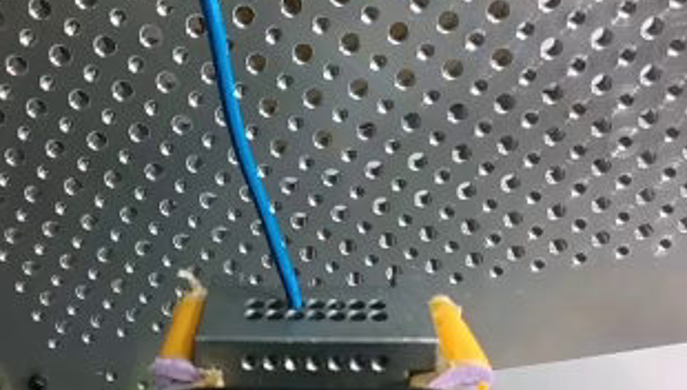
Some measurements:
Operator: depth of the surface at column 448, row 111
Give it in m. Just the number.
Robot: 0.298
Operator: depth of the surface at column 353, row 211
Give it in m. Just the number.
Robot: 0.319
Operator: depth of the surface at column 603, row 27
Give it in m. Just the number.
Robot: 0.278
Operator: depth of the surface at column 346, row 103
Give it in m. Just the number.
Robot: 0.291
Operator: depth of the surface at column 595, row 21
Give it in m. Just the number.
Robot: 0.276
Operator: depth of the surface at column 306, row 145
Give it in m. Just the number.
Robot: 0.300
